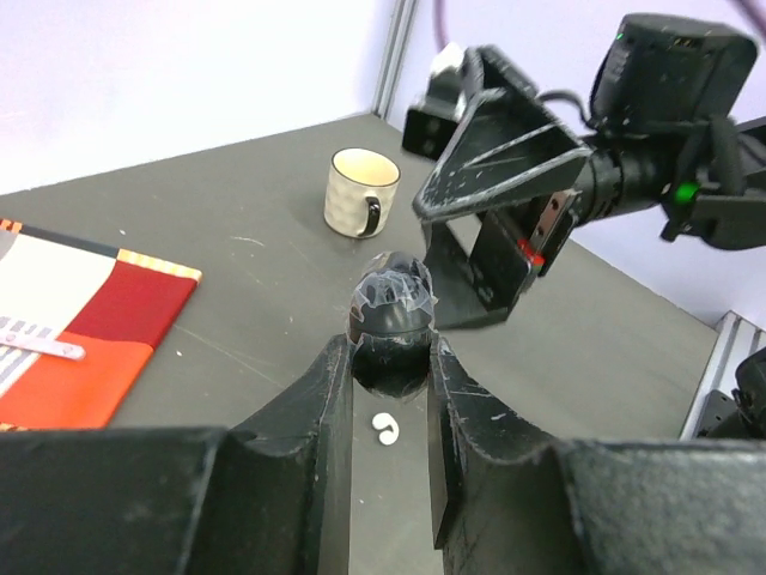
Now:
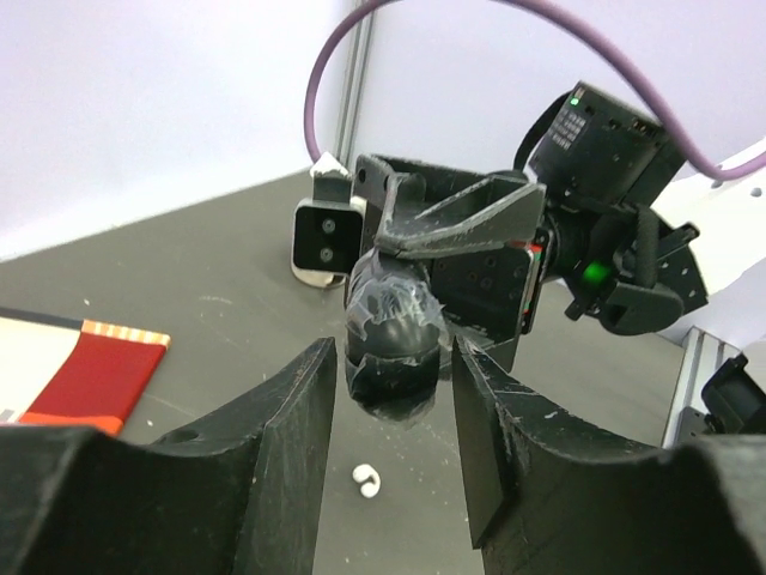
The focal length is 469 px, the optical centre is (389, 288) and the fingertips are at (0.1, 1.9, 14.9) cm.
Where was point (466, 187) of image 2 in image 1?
[526, 132]
